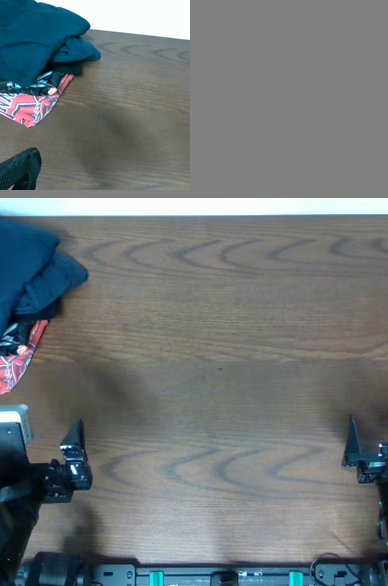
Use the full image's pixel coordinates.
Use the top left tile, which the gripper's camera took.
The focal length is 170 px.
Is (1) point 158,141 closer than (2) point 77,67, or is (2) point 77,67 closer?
(1) point 158,141

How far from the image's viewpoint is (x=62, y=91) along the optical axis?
0.479 metres

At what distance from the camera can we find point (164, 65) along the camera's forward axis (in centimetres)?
55.3

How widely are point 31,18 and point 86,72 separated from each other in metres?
0.199

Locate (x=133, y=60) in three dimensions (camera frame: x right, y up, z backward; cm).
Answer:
(12.9, 11.4, -56.4)

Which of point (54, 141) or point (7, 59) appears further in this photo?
point (54, 141)

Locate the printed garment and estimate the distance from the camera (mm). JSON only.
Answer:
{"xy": [21, 103], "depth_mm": 429}

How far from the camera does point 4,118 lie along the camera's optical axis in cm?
44.6

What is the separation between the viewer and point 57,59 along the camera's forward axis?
404 millimetres

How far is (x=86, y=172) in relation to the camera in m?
0.366

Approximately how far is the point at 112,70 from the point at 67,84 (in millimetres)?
147

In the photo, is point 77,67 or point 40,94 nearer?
point 40,94

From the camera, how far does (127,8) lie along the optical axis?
1.917 feet

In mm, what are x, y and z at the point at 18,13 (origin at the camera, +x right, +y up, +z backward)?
(-174, 189, -426)

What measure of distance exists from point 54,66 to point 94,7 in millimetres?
300

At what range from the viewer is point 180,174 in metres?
0.351

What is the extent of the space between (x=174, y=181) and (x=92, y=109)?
0.259m

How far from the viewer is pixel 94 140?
407mm
